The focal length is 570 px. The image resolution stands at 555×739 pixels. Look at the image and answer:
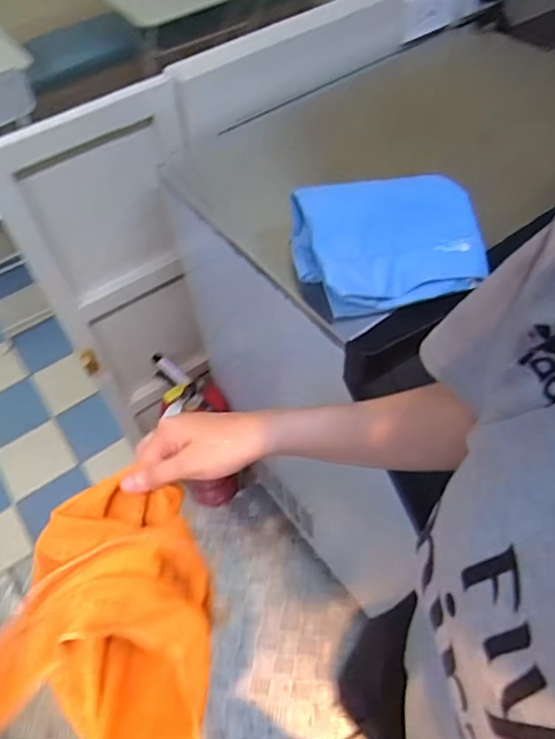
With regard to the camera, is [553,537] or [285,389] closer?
[553,537]

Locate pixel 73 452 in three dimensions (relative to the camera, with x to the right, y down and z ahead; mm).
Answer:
(-600, 245, 1665)

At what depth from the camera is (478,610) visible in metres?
0.245

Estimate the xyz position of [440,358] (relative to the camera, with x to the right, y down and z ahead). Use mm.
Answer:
(116, -8, 404)

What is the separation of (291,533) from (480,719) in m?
1.180

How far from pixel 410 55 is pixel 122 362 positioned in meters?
0.748

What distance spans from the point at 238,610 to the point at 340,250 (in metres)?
0.986

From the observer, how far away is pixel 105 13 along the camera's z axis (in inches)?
74.14

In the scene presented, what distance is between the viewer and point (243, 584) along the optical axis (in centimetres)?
132.8

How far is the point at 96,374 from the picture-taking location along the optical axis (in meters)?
1.074

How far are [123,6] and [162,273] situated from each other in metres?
0.986

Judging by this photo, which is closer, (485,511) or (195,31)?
(485,511)

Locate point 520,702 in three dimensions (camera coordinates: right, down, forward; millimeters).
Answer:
(96, 132, 223)

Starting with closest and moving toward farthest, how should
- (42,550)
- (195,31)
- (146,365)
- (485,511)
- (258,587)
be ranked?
(485,511), (42,550), (146,365), (258,587), (195,31)

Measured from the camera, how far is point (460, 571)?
261 mm

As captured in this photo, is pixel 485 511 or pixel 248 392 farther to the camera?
pixel 248 392

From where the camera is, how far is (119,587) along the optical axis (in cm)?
38.1

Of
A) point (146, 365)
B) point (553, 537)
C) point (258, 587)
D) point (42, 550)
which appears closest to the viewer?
point (553, 537)

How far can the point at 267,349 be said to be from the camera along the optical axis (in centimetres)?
116.0

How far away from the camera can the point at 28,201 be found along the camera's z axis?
81.2 cm

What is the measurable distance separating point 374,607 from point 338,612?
10.0 cm

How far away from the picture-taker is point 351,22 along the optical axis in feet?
2.777

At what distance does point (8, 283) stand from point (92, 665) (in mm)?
1867
